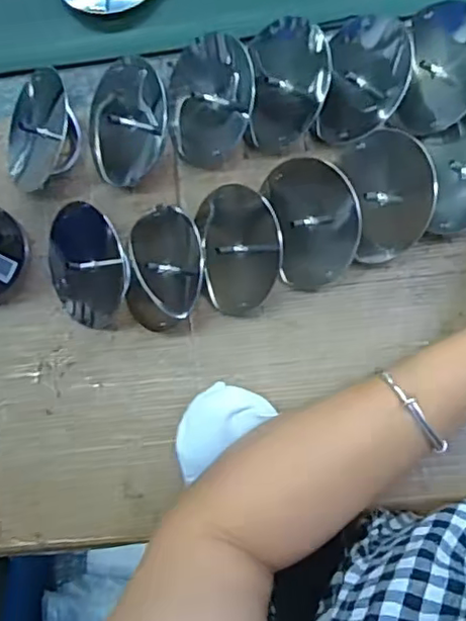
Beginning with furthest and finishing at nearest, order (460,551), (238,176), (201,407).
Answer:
1. (238,176)
2. (201,407)
3. (460,551)

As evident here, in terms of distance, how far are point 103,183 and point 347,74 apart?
0.615 feet

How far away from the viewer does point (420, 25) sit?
0.423 metres

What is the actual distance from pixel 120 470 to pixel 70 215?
0.586 feet

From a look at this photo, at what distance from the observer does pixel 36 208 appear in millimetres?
459

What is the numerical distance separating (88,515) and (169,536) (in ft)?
0.378

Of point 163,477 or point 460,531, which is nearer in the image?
point 460,531

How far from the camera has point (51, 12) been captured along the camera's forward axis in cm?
47.8

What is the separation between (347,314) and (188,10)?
0.257 m

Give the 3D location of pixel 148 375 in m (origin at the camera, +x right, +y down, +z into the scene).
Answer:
(-0.060, 0.047, 0.436)

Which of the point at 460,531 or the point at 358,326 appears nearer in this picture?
the point at 460,531

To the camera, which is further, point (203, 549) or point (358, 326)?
point (358, 326)

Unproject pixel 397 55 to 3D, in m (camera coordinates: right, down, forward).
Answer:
(0.111, -0.170, 0.422)

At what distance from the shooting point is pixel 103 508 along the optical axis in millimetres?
424

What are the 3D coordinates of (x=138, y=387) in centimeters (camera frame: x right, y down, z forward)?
(-6.7, 5.5, 43.5)

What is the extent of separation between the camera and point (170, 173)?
0.455 meters

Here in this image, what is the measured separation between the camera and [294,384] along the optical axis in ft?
1.411

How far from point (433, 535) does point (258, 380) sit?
0.545 ft

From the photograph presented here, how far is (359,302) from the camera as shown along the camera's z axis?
430 millimetres

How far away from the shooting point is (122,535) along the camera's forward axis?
42.0 cm

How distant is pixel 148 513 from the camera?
1.377 feet

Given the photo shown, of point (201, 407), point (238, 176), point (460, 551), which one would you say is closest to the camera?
point (460, 551)

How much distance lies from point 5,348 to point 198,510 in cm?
19.4
